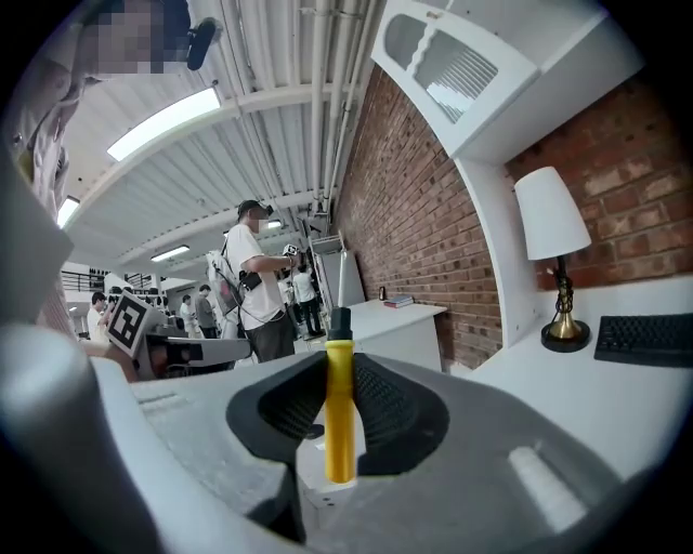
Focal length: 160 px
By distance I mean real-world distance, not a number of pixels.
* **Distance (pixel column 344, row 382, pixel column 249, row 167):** 276.2 centimetres.
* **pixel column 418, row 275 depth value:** 111.4 centimetres.
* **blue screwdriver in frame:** False.
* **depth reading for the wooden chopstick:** Not visible.
